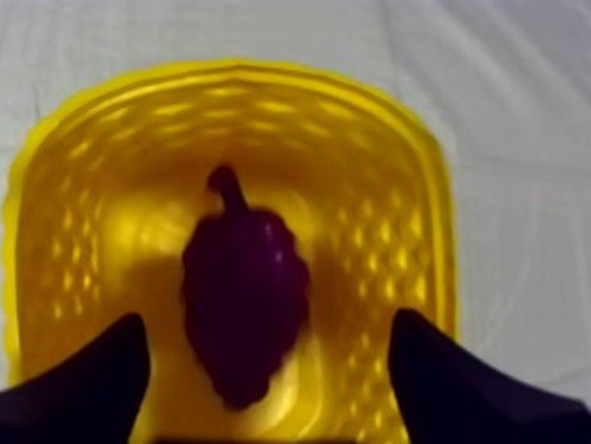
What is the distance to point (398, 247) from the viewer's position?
0.749 feet

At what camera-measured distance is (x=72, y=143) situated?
0.593 ft

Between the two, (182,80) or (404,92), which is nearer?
(182,80)

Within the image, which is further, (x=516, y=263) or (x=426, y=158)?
(x=516, y=263)

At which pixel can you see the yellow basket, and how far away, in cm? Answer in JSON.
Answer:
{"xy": [57, 236], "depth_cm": 19.2}

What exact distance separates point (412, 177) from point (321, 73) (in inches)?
2.62

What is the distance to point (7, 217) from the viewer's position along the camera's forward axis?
0.483 feet

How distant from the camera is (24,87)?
0.263m

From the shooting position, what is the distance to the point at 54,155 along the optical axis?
17.2 centimetres

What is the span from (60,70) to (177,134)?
0.116 meters

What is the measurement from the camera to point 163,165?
253 millimetres

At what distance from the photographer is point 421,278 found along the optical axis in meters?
0.212

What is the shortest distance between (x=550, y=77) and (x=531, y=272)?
184 mm

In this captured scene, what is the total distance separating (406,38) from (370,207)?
165 mm

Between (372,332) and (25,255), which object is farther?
(372,332)

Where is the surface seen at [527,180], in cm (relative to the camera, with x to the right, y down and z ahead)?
(18.9, -3.4, 33.7)

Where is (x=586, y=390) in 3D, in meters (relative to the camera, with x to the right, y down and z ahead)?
(0.259, 0.148, 0.326)

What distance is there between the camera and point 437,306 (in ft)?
0.661
